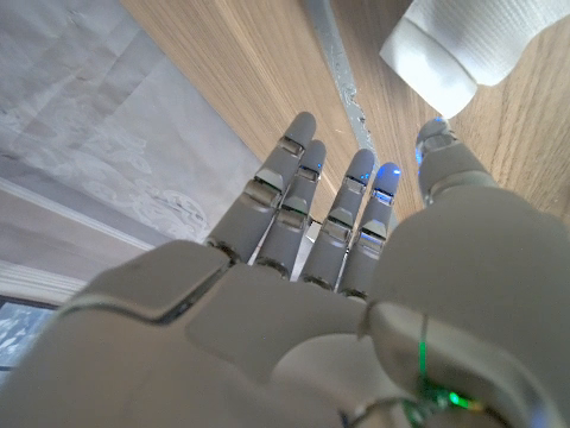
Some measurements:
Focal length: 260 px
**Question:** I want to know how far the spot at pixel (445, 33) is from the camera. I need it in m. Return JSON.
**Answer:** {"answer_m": 0.115}

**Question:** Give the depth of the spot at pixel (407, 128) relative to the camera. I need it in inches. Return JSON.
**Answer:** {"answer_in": 7.8}

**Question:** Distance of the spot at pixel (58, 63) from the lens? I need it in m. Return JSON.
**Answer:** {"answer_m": 0.301}

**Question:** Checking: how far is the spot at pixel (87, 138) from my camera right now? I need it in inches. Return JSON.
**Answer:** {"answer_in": 13.0}

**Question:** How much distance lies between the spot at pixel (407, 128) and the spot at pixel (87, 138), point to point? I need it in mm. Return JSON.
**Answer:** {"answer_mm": 334}

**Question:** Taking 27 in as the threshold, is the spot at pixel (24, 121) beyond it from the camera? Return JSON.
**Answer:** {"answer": false}

